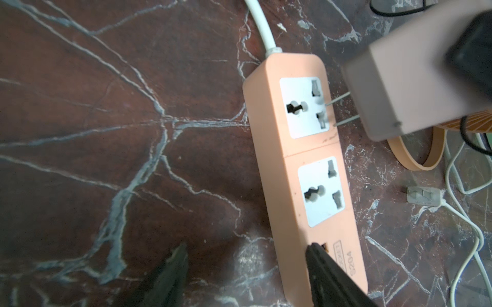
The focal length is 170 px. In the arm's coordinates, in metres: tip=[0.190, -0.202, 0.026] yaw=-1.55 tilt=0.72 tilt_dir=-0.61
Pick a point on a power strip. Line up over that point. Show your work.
Power strip: pixel (298, 148)
Where the gripper would land: (232, 238)
Offset right in the image ≈ 0.029 m
Offset up in the image ≈ 0.053 m
Image right, in the arm's axes = (cos(yaw), sin(yaw)) = (cos(-1.55), sin(-1.55)) = (0.021, -1.000)
Image up, in the arm's axes = (-sin(yaw), cos(yaw)) = (1.000, 0.021)
Move = offset right · image right + offset up · image up = 0.029 · (0.021, -1.000) + 0.053 · (1.000, 0.021) = (0.054, -0.028) m
Goal = tip + move = (0.190, -0.202) + (0.054, -0.028) = (0.244, -0.230) m
Length of the move = √(0.054² + (-0.028)²) = 0.061 m
Lined up already (within 0.02 m)? 0.061 ≥ 0.02, so no
